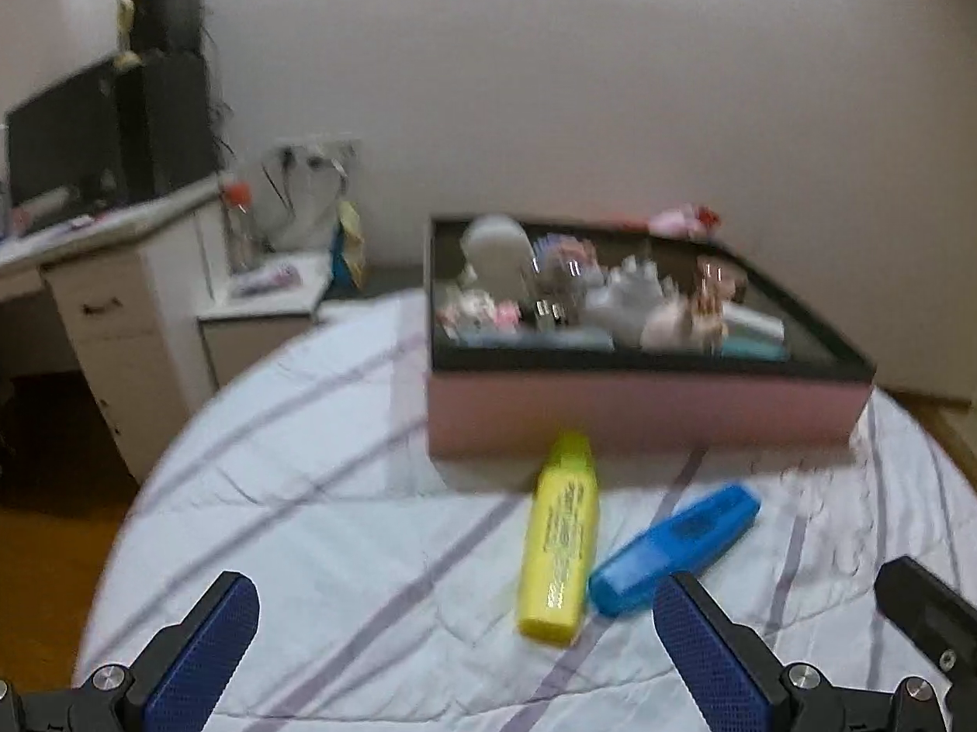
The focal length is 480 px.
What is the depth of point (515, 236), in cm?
30.1
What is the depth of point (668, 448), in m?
0.232
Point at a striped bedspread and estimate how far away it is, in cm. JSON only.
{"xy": [385, 702], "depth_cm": 13.4}
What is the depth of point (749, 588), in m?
0.165
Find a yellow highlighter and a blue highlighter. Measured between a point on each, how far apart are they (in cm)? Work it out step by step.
Yellow highlighter: at (559, 538), depth ≈ 17.5 cm
Blue highlighter: at (677, 547), depth ≈ 16.9 cm
Gap across the image ≈ 4.8 cm
Depth gap = 17.5 − 16.9 = 0.6 cm
Total distance = √(gap across the image² + depth gap²) = √(4.8² + 0.6²) = 4.8 cm
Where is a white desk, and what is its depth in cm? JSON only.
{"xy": [99, 267], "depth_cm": 74.3}
